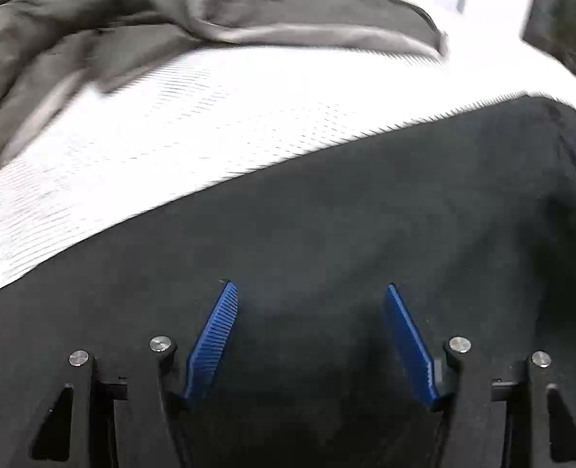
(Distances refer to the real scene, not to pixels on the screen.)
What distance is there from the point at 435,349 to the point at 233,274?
0.123 metres

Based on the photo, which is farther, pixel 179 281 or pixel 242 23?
pixel 242 23

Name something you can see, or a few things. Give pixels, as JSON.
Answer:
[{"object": "white bed", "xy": [232, 132]}, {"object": "black pants", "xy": [367, 214]}]

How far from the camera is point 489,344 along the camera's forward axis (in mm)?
135

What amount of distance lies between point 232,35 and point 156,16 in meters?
0.156

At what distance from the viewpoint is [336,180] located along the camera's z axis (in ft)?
0.680

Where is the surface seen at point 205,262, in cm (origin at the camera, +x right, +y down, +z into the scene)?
(-5.2, 1.8, 17.9)

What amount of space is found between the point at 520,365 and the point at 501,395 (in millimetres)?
13

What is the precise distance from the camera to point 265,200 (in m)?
0.201

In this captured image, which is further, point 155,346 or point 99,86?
point 99,86

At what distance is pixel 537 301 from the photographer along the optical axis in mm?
140

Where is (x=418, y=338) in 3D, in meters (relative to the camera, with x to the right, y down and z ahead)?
(0.042, 0.035, 0.087)

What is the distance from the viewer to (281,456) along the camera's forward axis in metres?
0.114

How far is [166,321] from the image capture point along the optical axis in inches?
6.27

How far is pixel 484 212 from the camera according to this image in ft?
0.594

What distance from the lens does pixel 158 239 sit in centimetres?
18.8

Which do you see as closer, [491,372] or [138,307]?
[491,372]

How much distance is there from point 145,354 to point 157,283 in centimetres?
10.5
